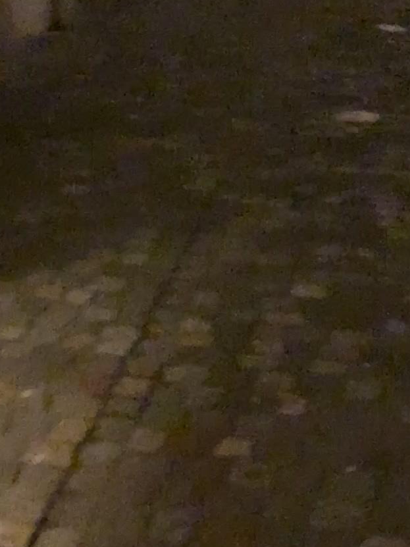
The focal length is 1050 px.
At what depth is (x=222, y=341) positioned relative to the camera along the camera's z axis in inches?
108

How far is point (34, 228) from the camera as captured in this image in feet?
11.2

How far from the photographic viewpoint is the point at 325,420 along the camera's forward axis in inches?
93.5

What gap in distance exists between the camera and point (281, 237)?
3447 millimetres

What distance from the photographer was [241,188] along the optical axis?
12.7ft

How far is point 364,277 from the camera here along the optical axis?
10.4ft

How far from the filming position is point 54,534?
1973 mm

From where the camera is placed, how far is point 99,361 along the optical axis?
261cm

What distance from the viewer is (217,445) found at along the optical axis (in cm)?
228
